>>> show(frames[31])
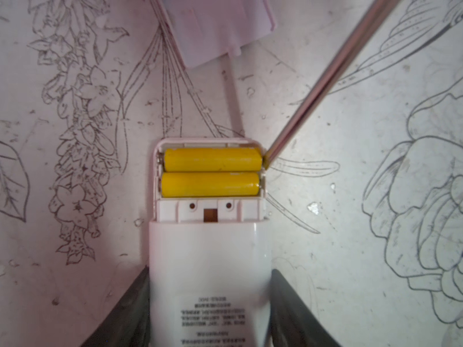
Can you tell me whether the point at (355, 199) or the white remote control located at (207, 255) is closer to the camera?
the white remote control located at (207, 255)
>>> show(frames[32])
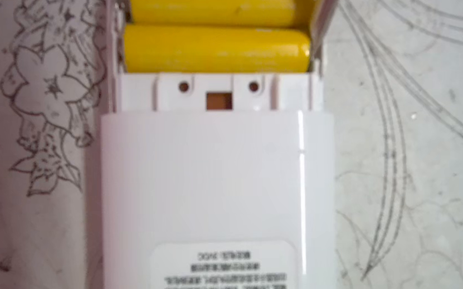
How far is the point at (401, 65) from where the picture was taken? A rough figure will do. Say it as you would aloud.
ten centimetres
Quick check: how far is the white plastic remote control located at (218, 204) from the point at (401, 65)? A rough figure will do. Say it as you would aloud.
six centimetres
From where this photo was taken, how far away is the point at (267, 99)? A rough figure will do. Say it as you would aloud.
nine centimetres
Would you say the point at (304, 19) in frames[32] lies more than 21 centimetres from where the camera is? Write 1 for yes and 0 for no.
0
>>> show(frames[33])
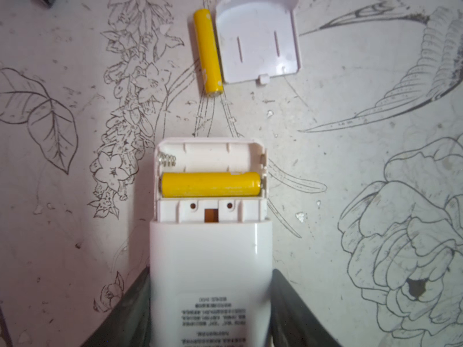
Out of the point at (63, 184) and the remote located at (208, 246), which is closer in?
the remote located at (208, 246)
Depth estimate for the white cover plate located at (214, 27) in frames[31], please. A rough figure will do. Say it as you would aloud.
nine centimetres
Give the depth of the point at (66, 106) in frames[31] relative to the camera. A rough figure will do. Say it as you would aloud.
nine centimetres
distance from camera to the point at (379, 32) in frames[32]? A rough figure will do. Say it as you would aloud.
ten centimetres
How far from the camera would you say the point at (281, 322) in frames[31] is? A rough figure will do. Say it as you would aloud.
eight centimetres
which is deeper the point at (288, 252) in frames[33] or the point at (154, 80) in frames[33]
the point at (288, 252) in frames[33]
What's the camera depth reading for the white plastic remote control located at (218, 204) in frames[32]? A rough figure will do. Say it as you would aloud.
eight centimetres
